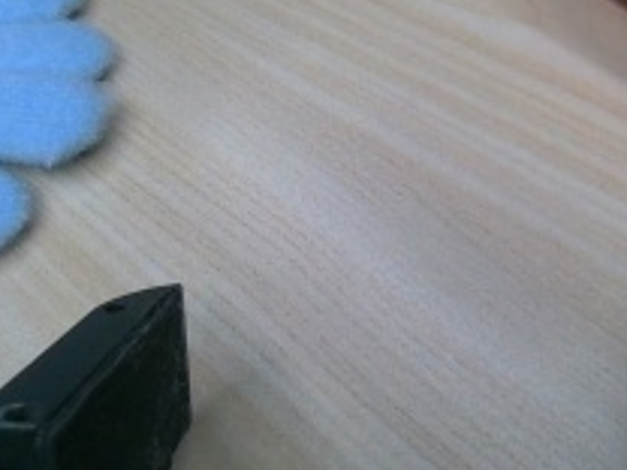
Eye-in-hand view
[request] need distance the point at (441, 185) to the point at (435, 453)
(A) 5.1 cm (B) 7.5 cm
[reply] (A) 5.1 cm
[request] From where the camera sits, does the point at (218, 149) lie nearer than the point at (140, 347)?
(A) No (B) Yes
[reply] (A) No
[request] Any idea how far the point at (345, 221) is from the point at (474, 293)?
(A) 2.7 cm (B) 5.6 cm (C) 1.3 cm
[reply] (A) 2.7 cm
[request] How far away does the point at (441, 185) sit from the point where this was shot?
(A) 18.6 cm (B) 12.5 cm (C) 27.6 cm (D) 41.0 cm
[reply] (B) 12.5 cm
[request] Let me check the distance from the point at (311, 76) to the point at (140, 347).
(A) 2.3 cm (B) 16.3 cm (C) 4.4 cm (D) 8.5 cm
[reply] (D) 8.5 cm
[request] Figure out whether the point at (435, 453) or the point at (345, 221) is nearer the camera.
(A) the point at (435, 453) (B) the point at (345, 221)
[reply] (A) the point at (435, 453)
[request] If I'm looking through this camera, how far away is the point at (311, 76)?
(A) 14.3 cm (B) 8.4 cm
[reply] (A) 14.3 cm
